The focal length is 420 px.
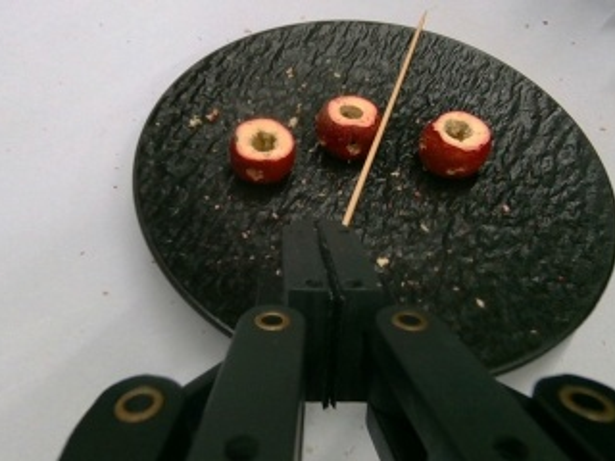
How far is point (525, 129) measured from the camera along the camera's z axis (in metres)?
0.215

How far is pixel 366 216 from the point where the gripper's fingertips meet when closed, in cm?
7.9

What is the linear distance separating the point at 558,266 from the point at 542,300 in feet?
0.064

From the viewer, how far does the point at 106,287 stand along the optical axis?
0.550ft

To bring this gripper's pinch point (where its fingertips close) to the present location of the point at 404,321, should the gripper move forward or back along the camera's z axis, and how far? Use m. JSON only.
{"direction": "back", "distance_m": 0.039}

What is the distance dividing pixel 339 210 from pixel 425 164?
0.158 feet

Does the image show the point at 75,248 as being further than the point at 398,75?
No

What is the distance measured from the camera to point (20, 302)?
0.160 m

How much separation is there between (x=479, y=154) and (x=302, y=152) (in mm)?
80

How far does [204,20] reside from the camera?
0.916ft

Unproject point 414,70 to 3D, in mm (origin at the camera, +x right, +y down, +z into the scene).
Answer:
(59, -90, 239)

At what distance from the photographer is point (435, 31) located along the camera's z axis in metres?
0.292

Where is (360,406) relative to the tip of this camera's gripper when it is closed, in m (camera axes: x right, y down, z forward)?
(0.018, 0.055, 0.035)

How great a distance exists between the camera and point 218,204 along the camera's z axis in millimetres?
179

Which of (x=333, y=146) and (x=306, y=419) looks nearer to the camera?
(x=306, y=419)

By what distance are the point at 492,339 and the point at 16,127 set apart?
0.816ft

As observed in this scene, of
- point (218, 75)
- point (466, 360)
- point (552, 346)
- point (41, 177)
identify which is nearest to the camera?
point (466, 360)

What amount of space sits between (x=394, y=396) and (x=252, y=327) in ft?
0.085

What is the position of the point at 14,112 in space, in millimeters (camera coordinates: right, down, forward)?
(-164, -66, 219)

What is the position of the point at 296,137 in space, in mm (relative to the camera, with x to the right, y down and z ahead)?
(-6, -47, 211)

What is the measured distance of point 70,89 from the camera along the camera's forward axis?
232 millimetres

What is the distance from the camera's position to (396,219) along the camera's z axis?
0.188 m

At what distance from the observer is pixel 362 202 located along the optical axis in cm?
19.2

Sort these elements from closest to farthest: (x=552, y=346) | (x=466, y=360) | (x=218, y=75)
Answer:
1. (x=466, y=360)
2. (x=552, y=346)
3. (x=218, y=75)

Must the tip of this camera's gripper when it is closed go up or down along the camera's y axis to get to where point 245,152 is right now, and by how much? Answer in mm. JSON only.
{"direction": "up", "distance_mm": 41}

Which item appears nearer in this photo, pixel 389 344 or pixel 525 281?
pixel 389 344

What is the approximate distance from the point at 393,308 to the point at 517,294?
107 mm
